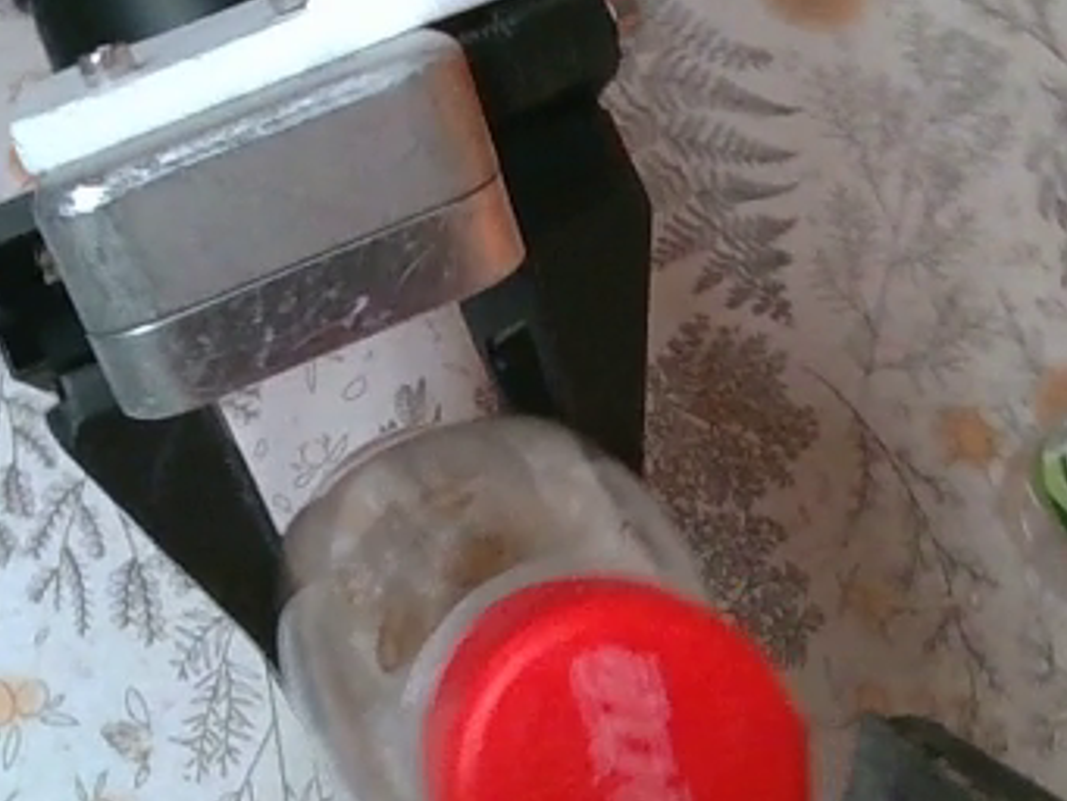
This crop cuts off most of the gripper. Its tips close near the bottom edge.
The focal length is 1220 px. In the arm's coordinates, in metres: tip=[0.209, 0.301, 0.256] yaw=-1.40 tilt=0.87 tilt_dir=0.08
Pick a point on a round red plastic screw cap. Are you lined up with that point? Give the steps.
Round red plastic screw cap: at (621, 765)
Going straight down, the gripper lands at: (414, 782)
Gap right in the image ≈ 0.014 m
Gap up in the image ≈ 0.001 m
Image right, in the arm's axes = (cos(yaw), sin(yaw)) = (cos(-1.40), sin(-1.40)) = (0.170, -0.985)
Image up, in the arm's axes = (-sin(yaw), cos(yaw)) = (0.985, 0.170)
Move = gap right · image right + gap up · image up = 0.014 · (0.170, -0.985) + 0.001 · (0.985, 0.170) = (0.003, -0.014) m
New position = tip + move = (0.209, 0.301) + (0.003, -0.014) = (0.212, 0.287) m
Length of the move = √(0.003² + (-0.014)²) = 0.014 m
Lined up (within 0.02 m)? 0.014 < 0.02, so yes
